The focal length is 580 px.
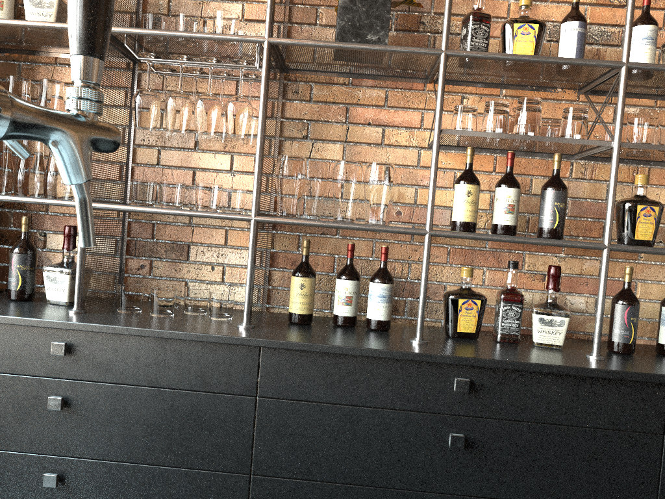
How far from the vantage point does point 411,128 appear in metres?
2.21

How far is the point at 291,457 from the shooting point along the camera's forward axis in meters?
1.76

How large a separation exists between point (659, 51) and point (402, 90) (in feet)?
3.18

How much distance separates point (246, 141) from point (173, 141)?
1.16ft

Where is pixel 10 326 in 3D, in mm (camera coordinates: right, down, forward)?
(-996, 238, 1782)

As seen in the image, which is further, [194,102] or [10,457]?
[194,102]

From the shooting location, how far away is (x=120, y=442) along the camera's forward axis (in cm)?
178

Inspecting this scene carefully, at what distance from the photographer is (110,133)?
0.38 m

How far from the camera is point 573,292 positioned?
7.20 feet

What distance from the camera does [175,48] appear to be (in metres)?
2.21

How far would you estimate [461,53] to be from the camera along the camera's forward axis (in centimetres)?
181

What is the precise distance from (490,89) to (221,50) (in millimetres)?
1013

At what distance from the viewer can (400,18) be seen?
7.13ft

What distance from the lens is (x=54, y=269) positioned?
1989mm

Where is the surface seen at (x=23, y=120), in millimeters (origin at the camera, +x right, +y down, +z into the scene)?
(-173, -72, 323)

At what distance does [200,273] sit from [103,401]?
627 mm

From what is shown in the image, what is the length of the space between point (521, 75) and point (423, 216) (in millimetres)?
639

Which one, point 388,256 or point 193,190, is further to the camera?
point 388,256

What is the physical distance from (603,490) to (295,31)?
6.18 feet

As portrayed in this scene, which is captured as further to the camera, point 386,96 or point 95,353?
point 386,96

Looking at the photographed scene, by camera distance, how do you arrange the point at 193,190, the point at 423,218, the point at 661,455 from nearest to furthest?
the point at 661,455 → the point at 193,190 → the point at 423,218

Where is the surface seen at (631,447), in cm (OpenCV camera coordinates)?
(89, 59, 172)

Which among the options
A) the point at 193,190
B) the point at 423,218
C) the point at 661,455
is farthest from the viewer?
the point at 423,218
